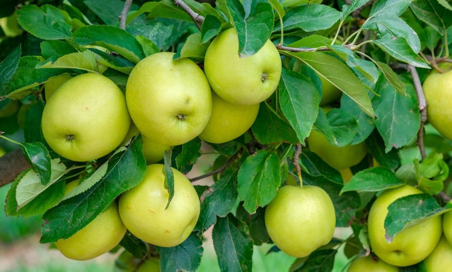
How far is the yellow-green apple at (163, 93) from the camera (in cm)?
119.2
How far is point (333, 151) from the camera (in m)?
1.460
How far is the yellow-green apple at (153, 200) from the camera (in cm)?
123.2
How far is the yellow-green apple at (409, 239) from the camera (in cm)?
135.8
